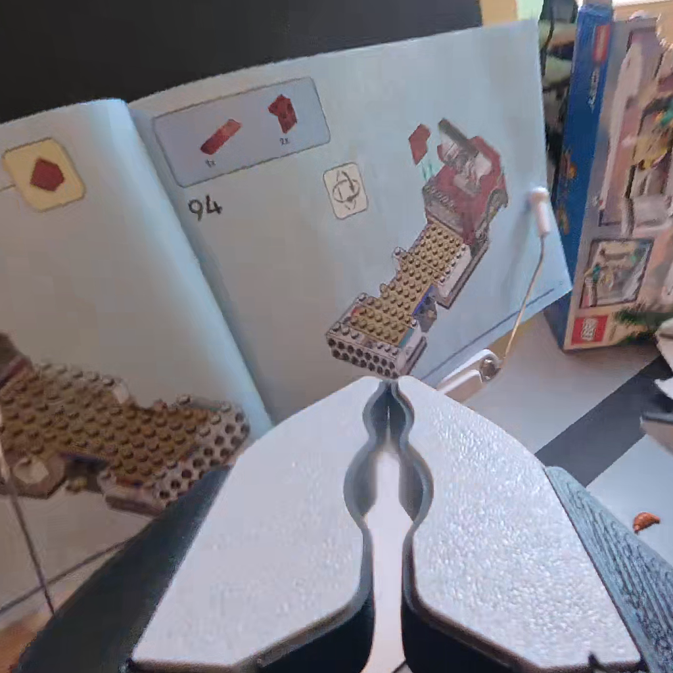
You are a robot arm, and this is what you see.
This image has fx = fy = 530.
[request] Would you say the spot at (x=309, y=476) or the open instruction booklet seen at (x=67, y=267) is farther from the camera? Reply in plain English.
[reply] I think the open instruction booklet seen at (x=67, y=267).
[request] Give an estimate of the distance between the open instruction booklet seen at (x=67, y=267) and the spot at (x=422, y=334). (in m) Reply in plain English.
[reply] About 0.126 metres, straight-line.
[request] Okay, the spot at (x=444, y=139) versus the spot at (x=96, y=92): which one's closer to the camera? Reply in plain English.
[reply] The spot at (x=96, y=92), I think.
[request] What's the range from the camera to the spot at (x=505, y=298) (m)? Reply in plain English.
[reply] I'd estimate 0.255 metres.
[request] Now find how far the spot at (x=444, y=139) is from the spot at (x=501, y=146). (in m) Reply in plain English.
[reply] 0.039 metres
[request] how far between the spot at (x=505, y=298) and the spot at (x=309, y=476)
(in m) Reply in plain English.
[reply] Approximately 0.190 metres.
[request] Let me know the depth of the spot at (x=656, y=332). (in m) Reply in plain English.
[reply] Estimated at 0.481 metres.
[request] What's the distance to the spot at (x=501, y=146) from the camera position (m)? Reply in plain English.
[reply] It's roughly 0.247 metres from the lens.
